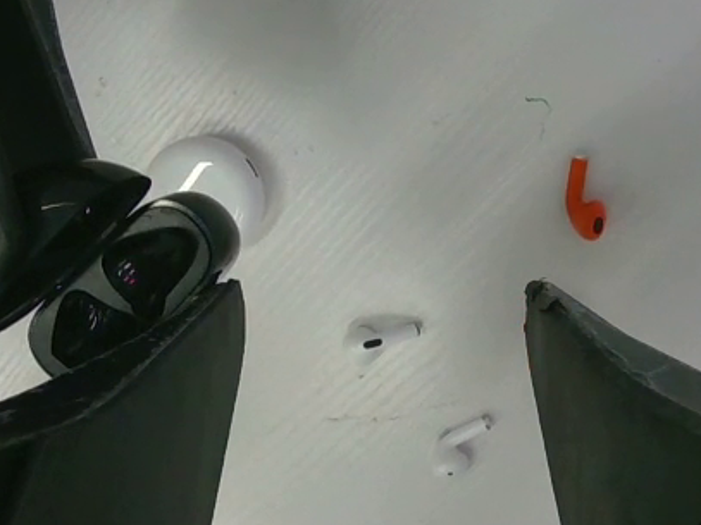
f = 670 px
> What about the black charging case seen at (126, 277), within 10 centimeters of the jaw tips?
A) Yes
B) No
A)
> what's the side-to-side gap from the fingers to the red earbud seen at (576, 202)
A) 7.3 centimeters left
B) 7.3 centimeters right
B)
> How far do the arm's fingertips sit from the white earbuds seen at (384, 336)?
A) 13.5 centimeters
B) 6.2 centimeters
A)
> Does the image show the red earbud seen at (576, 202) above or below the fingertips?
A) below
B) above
B)
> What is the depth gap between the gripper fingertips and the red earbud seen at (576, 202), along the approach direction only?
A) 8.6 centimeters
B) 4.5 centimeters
A)
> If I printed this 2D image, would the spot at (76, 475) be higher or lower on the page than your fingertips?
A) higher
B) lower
B)
